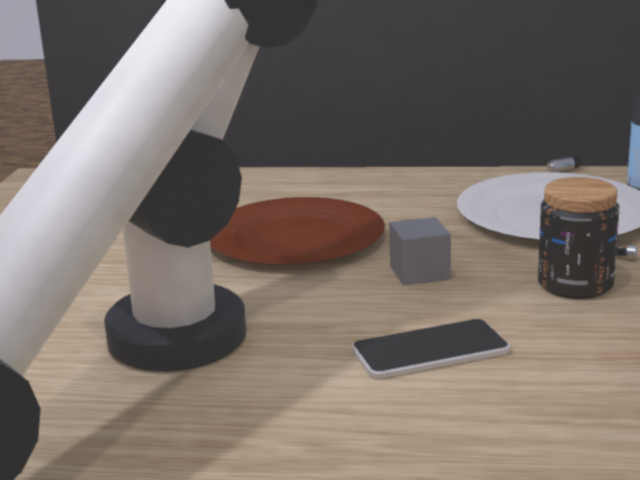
Input: Which of the phone @ (429, 348) and the plug @ (563, 164) is at the greater distance from the camera?
Output: the plug
Input: checking depth order, the cube @ (420, 250) or pixel (0, 357) nearer the camera?
Output: Pixel (0, 357) is closer to the camera.
Input: Compute the depth of the plate @ (298, 230) in camera coordinates.
Output: It's about 52.7 in away.
Input: If I'm looking through this camera, how far away is pixel (151, 353)?
Output: Depth: 39.7 in.
